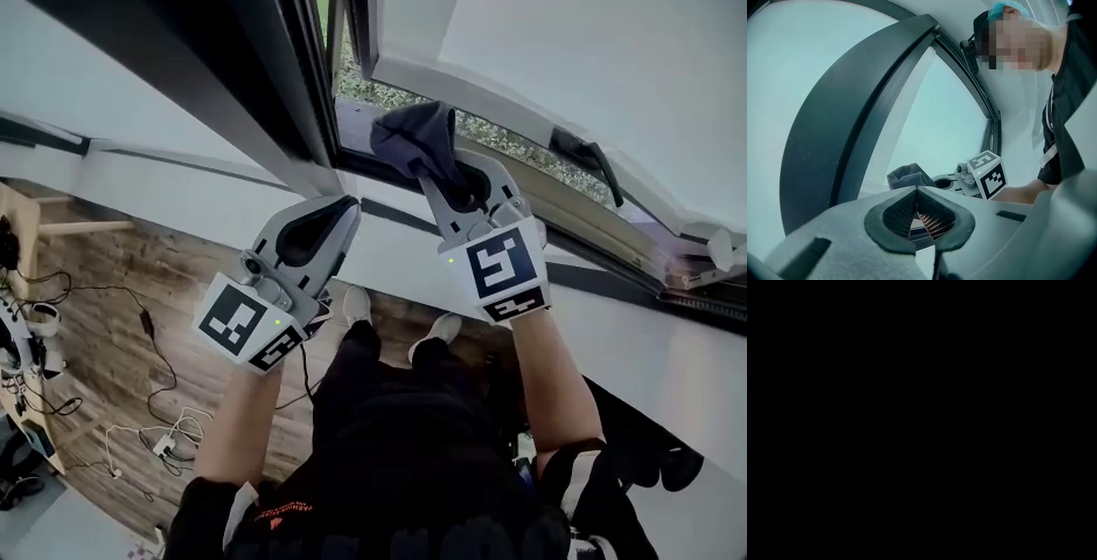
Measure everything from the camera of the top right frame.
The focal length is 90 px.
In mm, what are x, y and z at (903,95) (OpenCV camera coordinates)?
(-72, -175, 328)

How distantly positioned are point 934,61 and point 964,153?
584 millimetres

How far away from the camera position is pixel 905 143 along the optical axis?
35.6 cm

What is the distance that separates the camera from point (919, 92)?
1.208ft

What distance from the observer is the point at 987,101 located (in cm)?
56.9

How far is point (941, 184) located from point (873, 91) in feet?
0.782

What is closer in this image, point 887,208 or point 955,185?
point 887,208

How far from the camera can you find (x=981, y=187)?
0.129 meters

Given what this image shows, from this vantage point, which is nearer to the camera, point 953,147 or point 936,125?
point 936,125

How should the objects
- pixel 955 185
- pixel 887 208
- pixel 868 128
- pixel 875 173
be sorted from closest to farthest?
1. pixel 887 208
2. pixel 868 128
3. pixel 955 185
4. pixel 875 173

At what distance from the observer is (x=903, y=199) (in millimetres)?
76

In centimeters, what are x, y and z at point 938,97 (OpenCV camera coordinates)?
(8.4, -20.9, 43.2)

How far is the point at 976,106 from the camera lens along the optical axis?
0.662m

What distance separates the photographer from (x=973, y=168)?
16.1cm

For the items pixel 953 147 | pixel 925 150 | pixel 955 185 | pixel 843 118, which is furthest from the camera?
pixel 953 147

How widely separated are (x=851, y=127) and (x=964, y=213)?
0.466 feet

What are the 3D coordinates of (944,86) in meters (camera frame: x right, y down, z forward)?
(0.125, -0.288, 0.450)

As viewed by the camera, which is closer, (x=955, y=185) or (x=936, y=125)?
(x=955, y=185)

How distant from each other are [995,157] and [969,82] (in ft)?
1.872

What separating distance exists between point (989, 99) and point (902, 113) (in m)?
0.652

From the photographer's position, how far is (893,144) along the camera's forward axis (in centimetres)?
32.8

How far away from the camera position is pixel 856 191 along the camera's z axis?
0.110 m

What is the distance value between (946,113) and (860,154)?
446 millimetres
